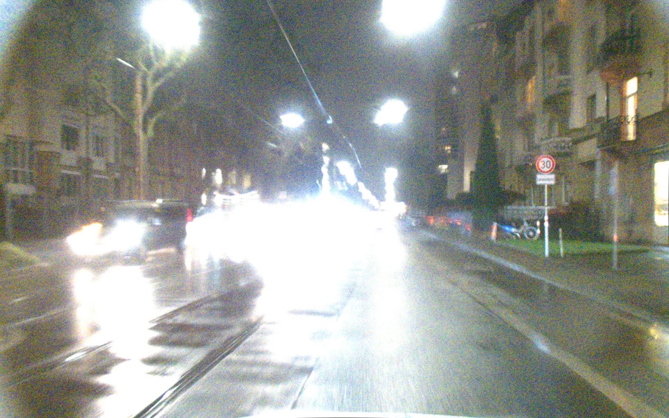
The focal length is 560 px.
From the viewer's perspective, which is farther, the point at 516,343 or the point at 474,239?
the point at 474,239

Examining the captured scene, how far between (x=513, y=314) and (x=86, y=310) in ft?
22.4

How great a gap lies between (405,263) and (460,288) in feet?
16.2

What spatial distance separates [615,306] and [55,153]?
3443 cm

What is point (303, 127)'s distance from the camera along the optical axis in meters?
53.9

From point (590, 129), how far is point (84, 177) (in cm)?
3269

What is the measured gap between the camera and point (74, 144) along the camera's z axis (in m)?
38.2

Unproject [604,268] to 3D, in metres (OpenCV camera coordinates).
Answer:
(7.12, 1.61, 15.14)

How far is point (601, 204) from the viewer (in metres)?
28.0

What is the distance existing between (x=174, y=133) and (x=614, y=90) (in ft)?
131

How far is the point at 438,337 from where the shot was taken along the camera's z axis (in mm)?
7342

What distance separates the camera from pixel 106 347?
635 cm

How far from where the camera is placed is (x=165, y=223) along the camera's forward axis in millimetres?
17575

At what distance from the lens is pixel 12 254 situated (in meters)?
16.5

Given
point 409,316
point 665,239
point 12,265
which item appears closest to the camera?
point 409,316

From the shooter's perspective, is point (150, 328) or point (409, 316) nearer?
point (150, 328)

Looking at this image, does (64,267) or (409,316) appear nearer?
(409,316)

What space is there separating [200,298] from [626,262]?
11274 mm

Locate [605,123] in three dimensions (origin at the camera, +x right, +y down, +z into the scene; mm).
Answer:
(13155, -3857, 27887)

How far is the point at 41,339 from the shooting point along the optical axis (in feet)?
22.2

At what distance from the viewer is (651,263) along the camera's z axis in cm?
1570

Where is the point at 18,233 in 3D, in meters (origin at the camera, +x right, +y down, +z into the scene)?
(-13.43, 1.11, 23.54)

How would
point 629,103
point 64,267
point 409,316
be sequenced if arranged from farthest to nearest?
point 629,103
point 64,267
point 409,316
